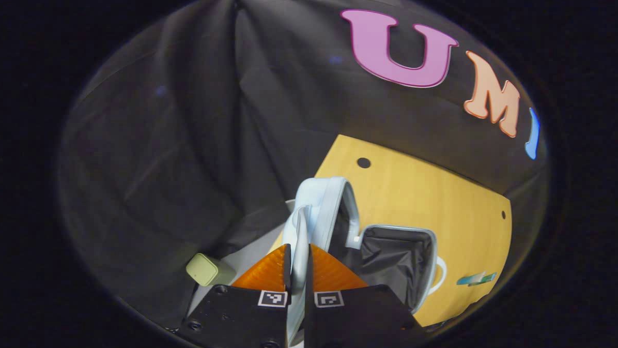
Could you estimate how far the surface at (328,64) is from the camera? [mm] roughly 404 mm
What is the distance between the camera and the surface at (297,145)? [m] roughly 0.808 m
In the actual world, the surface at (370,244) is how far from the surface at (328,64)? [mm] roughly 580 mm
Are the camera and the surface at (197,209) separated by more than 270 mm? yes
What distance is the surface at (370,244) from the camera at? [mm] roughly 343 mm
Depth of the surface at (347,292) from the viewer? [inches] roughly 2.3 in
